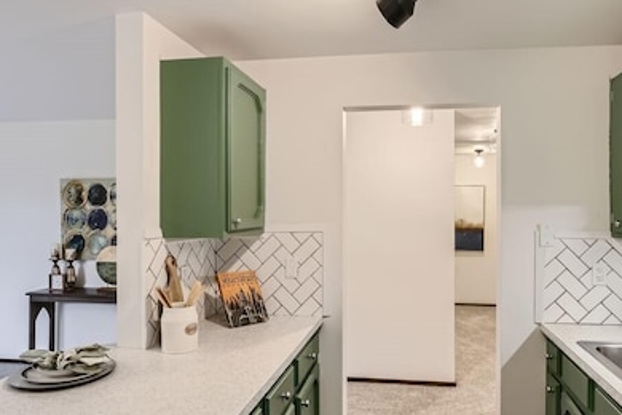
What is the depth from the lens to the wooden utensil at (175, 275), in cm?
194.8
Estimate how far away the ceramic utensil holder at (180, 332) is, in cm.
178.8
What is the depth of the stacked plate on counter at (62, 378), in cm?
146.1
